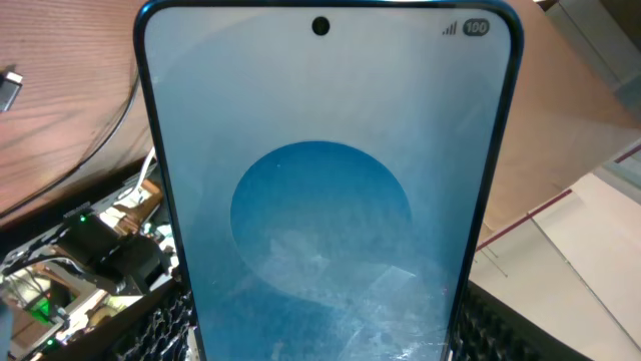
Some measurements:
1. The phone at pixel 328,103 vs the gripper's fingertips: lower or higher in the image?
Higher.
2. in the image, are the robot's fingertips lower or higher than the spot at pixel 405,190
Lower.
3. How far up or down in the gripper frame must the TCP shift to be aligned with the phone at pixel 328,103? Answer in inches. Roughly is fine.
Up by 2 in.
